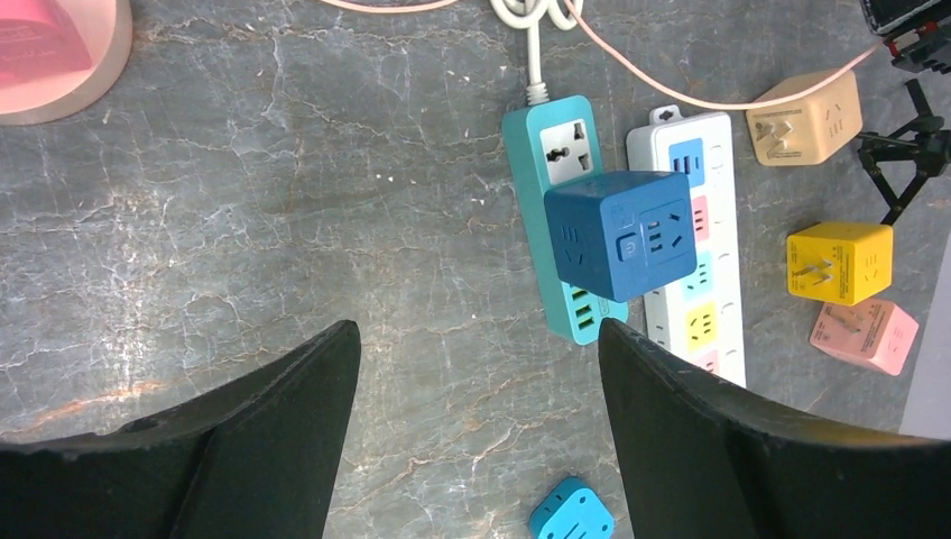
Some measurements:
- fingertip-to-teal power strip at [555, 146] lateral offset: 47mm to the right
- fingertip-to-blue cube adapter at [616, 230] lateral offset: 71mm to the right
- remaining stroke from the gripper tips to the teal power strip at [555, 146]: 164mm
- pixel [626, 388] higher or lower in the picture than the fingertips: lower
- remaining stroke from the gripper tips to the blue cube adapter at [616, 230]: 93mm
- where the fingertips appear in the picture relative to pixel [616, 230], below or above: below
